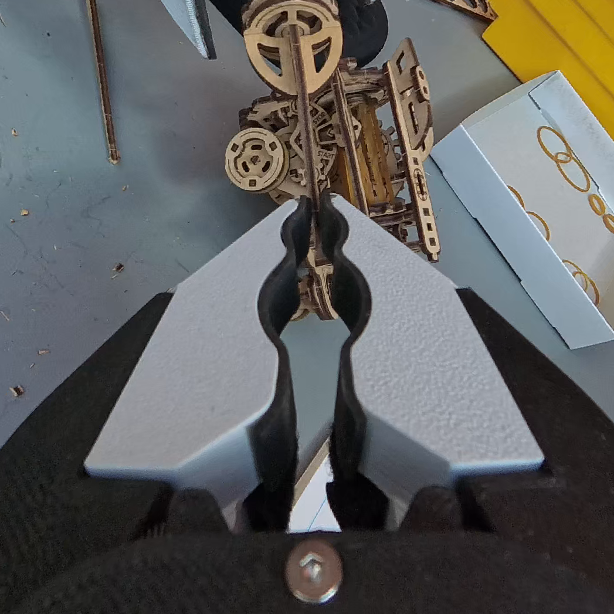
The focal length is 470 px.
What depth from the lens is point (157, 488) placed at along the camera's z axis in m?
0.07

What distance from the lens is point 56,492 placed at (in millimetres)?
67

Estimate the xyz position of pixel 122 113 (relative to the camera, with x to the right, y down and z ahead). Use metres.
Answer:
(-0.088, -0.093, 0.216)

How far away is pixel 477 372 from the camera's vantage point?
79 mm

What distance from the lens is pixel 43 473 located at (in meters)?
0.07

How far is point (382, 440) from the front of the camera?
7.2 centimetres

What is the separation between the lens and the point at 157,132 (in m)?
0.22

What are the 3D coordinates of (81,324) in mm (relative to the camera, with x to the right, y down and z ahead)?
(-86, 4, 185)

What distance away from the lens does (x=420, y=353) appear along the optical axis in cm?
8.3

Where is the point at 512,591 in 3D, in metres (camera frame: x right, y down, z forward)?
(0.021, 0.028, 0.053)

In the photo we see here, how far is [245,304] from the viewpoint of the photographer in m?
0.09

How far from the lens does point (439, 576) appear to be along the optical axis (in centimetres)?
5.4
